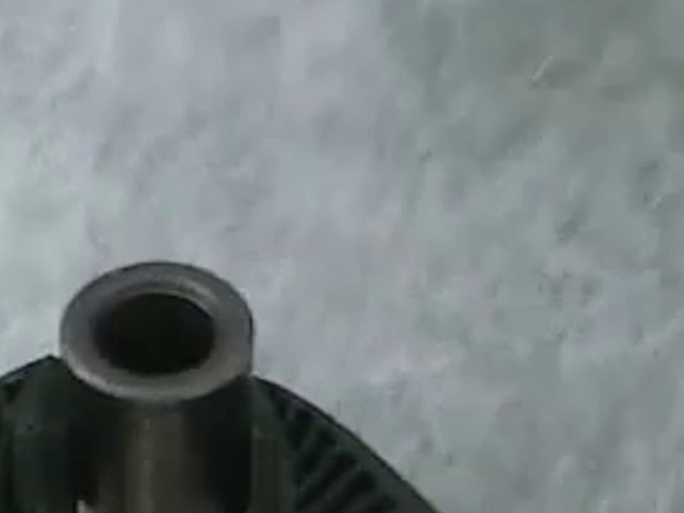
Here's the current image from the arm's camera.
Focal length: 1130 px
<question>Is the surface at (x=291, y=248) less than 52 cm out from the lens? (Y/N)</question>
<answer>Y.</answer>
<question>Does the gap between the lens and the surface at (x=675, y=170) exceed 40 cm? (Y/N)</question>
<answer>N.</answer>
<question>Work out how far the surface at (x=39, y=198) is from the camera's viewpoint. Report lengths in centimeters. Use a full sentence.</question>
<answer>From the viewpoint of this photo, the surface at (x=39, y=198) is 23.6 cm away.</answer>
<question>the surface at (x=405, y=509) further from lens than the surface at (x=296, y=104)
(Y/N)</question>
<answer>N.</answer>
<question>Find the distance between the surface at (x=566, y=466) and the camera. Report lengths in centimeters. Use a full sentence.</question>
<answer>Along the camera's viewing axis, the surface at (x=566, y=466) is 25.2 cm out.</answer>
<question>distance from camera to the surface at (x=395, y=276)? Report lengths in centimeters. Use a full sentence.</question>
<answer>Along the camera's viewing axis, the surface at (x=395, y=276) is 24.4 cm out.</answer>
